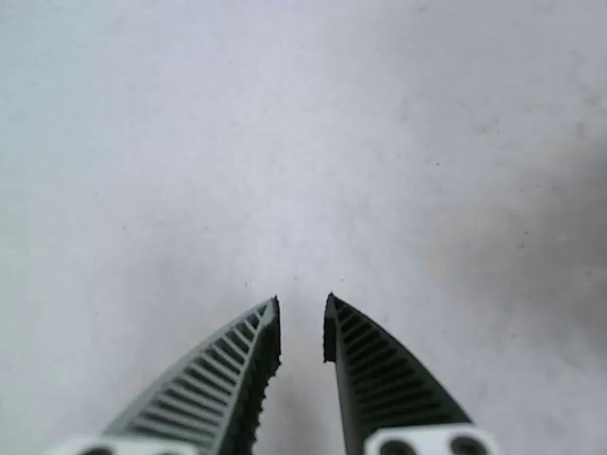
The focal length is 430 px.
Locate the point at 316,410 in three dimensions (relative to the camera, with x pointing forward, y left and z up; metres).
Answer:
(0.181, -0.010, -0.079)

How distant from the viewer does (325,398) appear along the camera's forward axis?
181 millimetres

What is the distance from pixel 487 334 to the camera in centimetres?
17.5

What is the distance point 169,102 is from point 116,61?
5.2cm

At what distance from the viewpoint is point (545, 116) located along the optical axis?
19.4 centimetres

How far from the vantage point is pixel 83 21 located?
0.283m

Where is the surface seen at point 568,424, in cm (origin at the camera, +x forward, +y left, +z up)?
(15.8, -10.2, -7.5)

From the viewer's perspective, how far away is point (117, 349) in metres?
0.212

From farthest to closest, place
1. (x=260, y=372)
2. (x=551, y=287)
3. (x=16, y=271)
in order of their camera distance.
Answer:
(x=16, y=271) → (x=551, y=287) → (x=260, y=372)

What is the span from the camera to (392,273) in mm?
190

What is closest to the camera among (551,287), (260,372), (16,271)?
(260,372)

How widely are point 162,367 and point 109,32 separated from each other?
20.8cm

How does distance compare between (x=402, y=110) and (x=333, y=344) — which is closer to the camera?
(x=333, y=344)

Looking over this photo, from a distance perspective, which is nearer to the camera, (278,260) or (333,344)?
(333,344)

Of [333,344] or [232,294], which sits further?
[232,294]

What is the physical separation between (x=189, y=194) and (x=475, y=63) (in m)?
0.157

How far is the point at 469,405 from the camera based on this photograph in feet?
0.553

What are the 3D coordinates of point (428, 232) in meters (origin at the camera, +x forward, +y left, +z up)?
(0.192, -0.060, -0.005)

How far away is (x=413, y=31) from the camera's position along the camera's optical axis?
0.729 ft

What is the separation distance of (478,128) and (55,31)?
27.2 cm

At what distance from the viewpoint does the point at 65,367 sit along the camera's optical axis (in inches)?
8.50

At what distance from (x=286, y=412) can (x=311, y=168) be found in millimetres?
113

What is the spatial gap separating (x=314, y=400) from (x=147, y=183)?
14.1 cm
